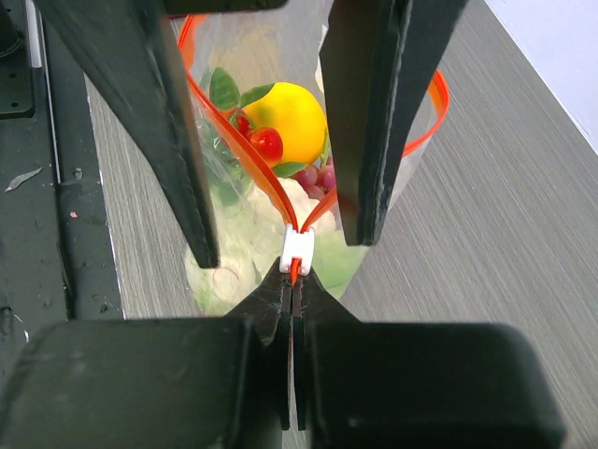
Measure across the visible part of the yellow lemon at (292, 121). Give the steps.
Physical span ≈ 5.9 cm
Endpoints: (270, 91), (317, 157)
Span in the image = √((317 − 270)² + (157 − 91)²) = 81 px
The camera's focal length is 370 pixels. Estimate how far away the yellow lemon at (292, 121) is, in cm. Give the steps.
Depth = focal length × physical span / span in the image = 370 × 5.9 / 81 = 27.0 cm
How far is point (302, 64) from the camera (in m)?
0.50
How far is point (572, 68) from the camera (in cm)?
58.2
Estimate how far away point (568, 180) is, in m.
0.53
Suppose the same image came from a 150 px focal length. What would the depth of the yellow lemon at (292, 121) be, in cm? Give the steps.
Depth = focal length × physical span / span in the image = 150 × 5.9 / 81 = 10.9 cm
